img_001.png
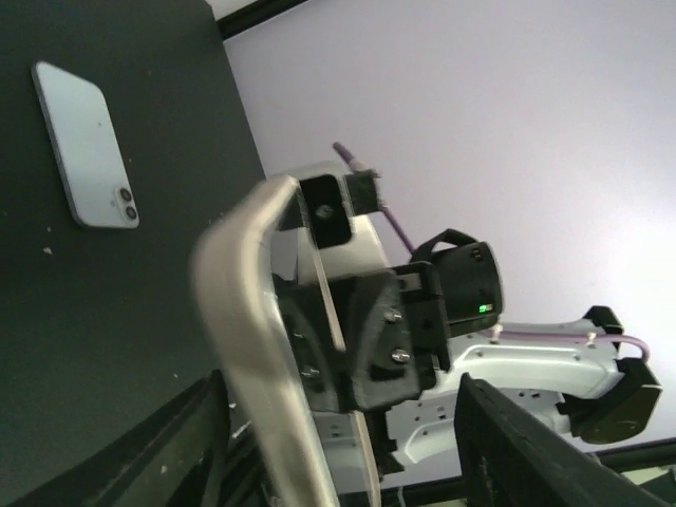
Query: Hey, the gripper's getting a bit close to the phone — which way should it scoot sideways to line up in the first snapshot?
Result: left
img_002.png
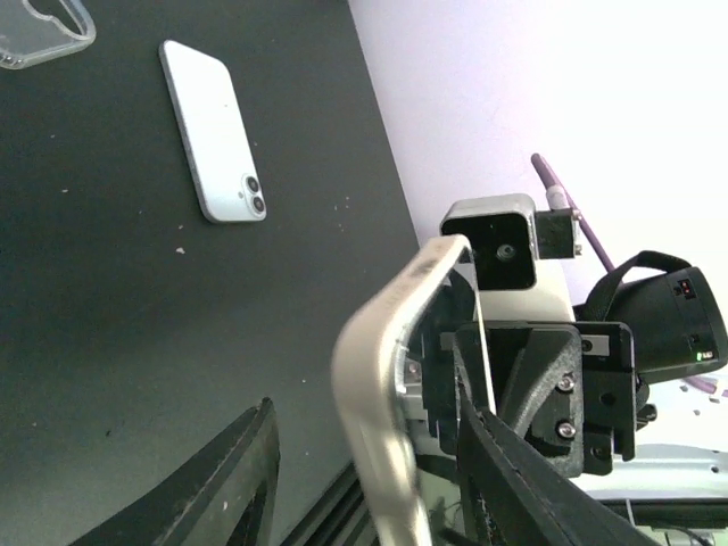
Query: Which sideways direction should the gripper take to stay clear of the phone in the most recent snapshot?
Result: right
